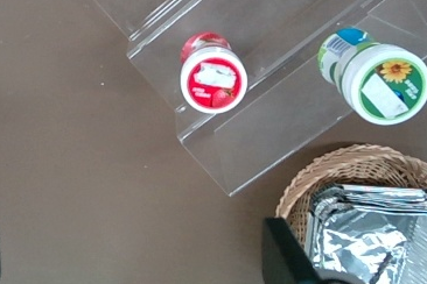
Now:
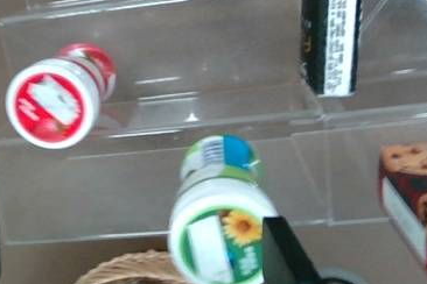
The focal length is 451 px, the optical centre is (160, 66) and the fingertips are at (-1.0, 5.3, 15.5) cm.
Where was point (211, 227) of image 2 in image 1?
[376, 81]
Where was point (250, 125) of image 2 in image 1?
[338, 21]
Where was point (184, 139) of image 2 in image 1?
[309, 51]
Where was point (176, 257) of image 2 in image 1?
[364, 115]
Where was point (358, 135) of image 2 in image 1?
out of view
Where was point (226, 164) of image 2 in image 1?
[354, 45]
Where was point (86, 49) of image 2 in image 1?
[200, 37]
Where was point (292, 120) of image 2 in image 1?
[364, 1]
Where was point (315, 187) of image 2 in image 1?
[411, 33]
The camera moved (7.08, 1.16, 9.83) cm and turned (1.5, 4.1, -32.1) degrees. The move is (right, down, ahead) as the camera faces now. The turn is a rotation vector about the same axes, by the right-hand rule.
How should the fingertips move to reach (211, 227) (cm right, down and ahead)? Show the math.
In image 1: (376, 81)
Lens distortion: small
Corrected for the turn = (376, 81) rotated by (-1.5, -4.1, 32.1) degrees = (297, 193)
Shift in x = 297 - 211 = 86 px
Pixels from centre = 297 - 160 = 137 px
Depth = (focal length * move right - pixels from centre * move ahead) / shift = (451 * 7.08 - 137 * 9.83) / 86 = (3193.08 - 1346.71) / 86 = 1846.37 / 86 = 21.5 cm
Right of the camera = (x - centre x) * depth / focal length = (211 - 160) * 21.5 / 451 = 2.4 cm
Down from the camera = (y - centre y) * depth / focal length = (227 - 66) * 21.5 / 451 = 7.7 cm
From the fingertips = (right, down, depth) - fingertips = (2.4, 7.7, 21.5) - (-1.0, 5.3, 15.5) = (3.4, 2.4, 6.0) cm
If I closed now, would that point be between the fingertips? no
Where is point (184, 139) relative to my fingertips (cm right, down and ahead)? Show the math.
In image 1: (309, 51)
Lens distortion: small
Corrected for the turn = (309, 51) rotated by (-1.5, -4.1, 32.1) degrees = (258, 134)
Shift in x = 258 - 184 = 74 px
Pixels from centre = 258 - 160 = 98 px
Depth = (focal length * move right - pixels from centre * move ahead) / shift = (451 * 7.08 - 98 * 9.83) / 74 = (3193.08 - 963.34) / 74 = 2229.74 / 74 = 30.1 cm
Right of the camera = (x - centre x) * depth / focal length = (184 - 160) * 30.1 / 451 = 1.6 cm
Down from the camera = (y - centre y) * depth / focal length = (139 - 66) * 30.1 / 451 = 4.9 cm
From the fingertips = (right, down, depth) - fingertips = (1.6, 4.9, 30.1) - (-1.0, 5.3, 15.5) = (2.6, -0.4, 14.6) cm
If I closed now, would that point be between the fingertips? no
